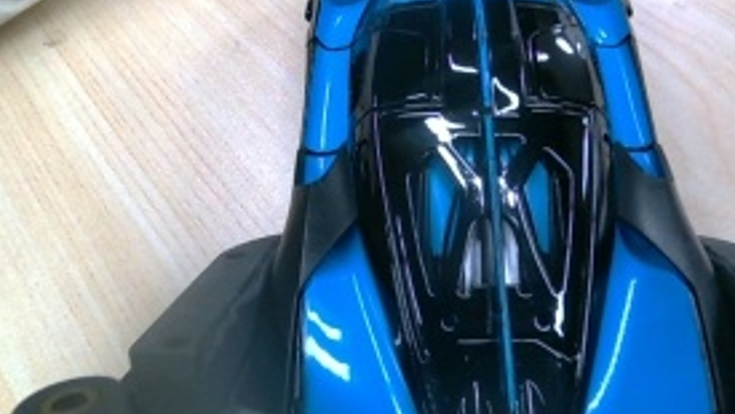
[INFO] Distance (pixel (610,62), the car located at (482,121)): 1.5in.
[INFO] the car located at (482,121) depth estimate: 3.5in.
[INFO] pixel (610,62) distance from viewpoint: 4.2in.
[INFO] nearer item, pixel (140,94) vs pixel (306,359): Pixel (306,359).
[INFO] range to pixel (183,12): 6.4in.
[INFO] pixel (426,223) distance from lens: 3.3in.
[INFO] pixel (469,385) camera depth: 2.9in.
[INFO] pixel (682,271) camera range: 2.9in.
